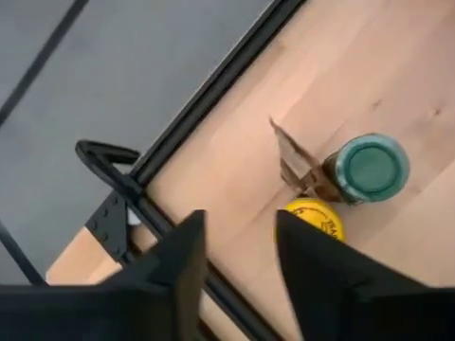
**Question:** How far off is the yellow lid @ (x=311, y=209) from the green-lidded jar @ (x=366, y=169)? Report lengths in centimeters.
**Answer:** 4

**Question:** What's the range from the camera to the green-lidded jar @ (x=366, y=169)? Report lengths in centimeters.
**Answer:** 20

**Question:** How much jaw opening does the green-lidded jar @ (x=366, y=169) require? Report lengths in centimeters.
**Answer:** 5

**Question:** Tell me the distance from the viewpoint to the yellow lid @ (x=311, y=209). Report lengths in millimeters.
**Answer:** 205

